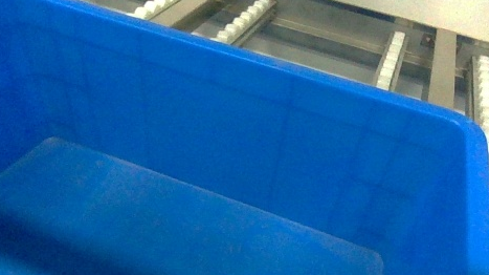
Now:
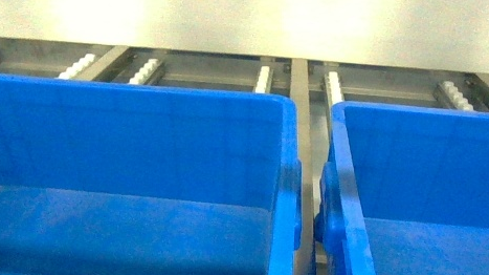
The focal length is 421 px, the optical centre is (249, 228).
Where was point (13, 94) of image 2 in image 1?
[81, 31]
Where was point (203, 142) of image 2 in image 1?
[322, 151]
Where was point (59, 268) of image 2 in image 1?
out of view
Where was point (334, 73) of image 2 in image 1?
[487, 59]
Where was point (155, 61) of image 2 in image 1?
[268, 0]
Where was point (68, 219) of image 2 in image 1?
[123, 207]
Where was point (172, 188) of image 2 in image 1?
[261, 195]
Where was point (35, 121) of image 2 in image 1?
[104, 71]
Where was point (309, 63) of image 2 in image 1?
[458, 39]
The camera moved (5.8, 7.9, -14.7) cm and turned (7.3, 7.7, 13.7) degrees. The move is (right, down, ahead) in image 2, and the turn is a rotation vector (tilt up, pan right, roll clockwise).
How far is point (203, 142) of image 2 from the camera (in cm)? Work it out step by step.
Same point in image 1: (322, 151)
Lens distortion: small
Corrected for the turn = (322, 151) rotated by (-7.3, -7.7, -13.7) degrees = (251, 198)
Shift in y = 198 - 142 = 56 px
Pixels from centre = 198 - 228 = -30 px
Depth = (focal length · move down - pixels from centre · move ahead) / shift = (421 · 7.9 - (-30) · (-14.7)) / 56 = (3325.9 - 441) / 56 = 2884.9 / 56 = 51.5 cm
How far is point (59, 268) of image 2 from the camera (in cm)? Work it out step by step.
Same point in image 1: out of view, so can't triangulate
Depth by eye ≈ 48.7 cm
